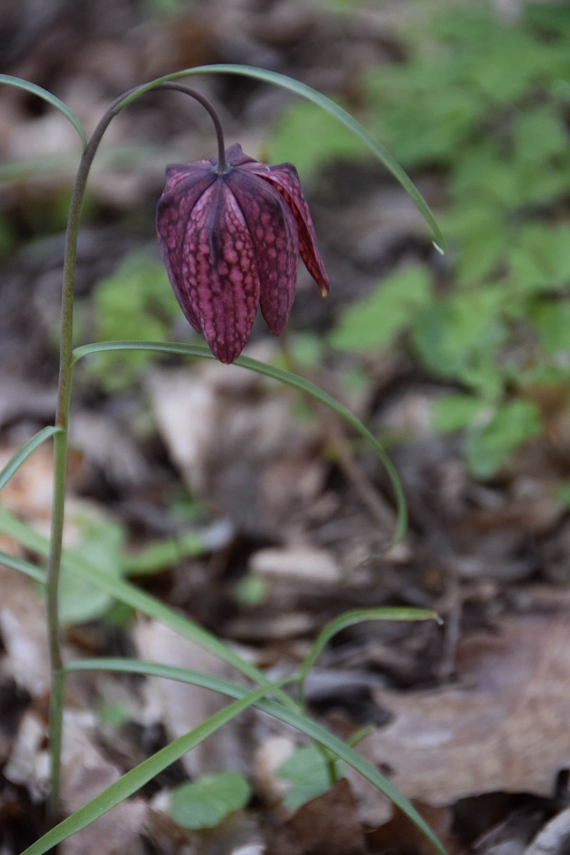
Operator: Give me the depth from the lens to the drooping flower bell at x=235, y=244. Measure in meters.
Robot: 0.236
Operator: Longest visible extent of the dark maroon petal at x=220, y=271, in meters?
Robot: 0.034
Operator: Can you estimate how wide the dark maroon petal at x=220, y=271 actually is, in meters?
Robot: 0.014
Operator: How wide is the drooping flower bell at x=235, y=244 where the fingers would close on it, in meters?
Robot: 0.029
